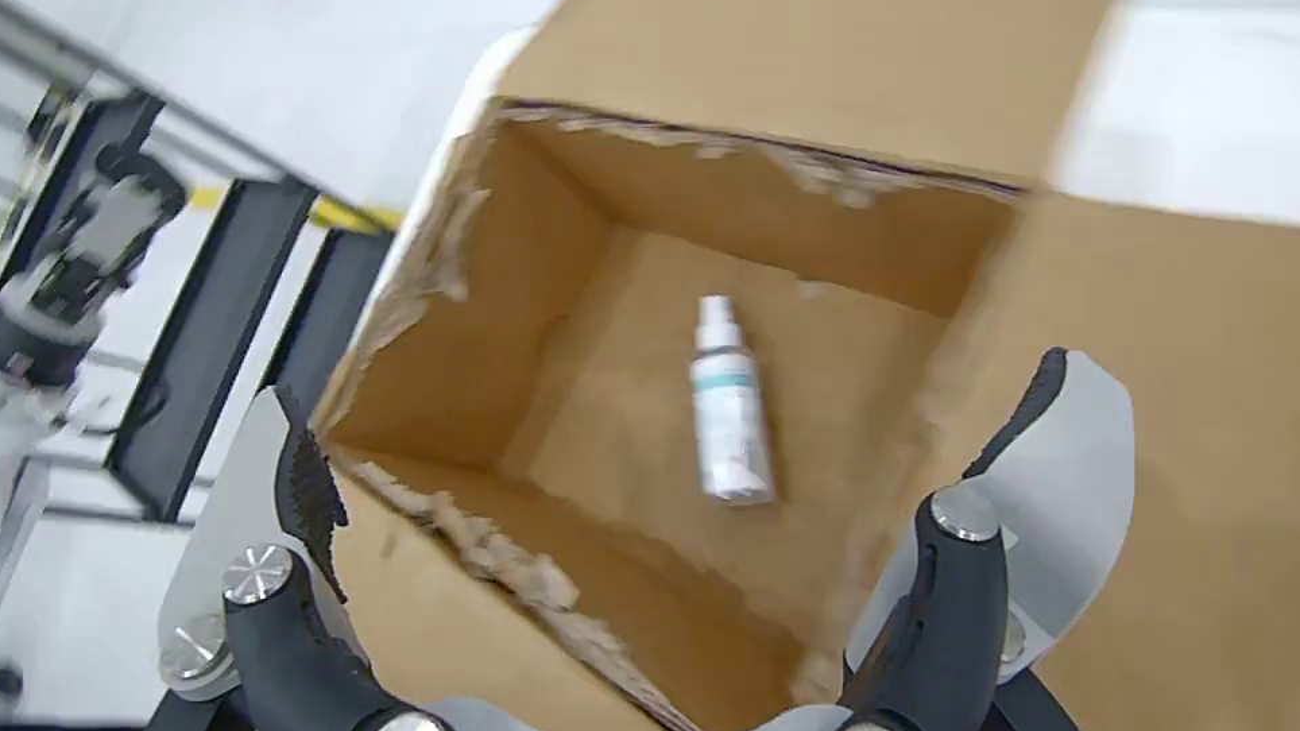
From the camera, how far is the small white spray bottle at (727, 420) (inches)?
About 14.8 in.
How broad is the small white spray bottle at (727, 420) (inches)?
roughly 1.6 in
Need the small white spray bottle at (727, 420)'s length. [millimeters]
Around 128 mm long.
